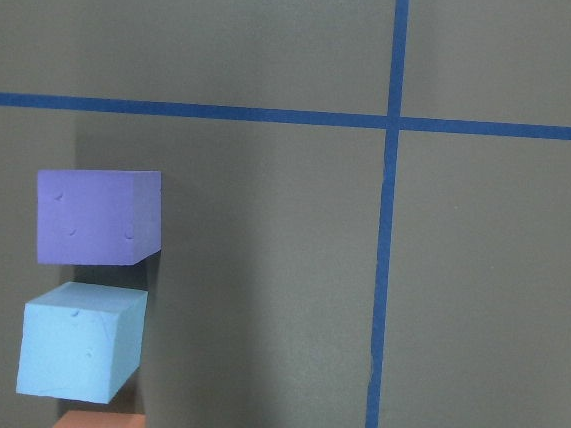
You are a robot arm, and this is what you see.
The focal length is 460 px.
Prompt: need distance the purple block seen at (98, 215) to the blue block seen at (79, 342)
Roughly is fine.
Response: Roughly 8 centimetres.

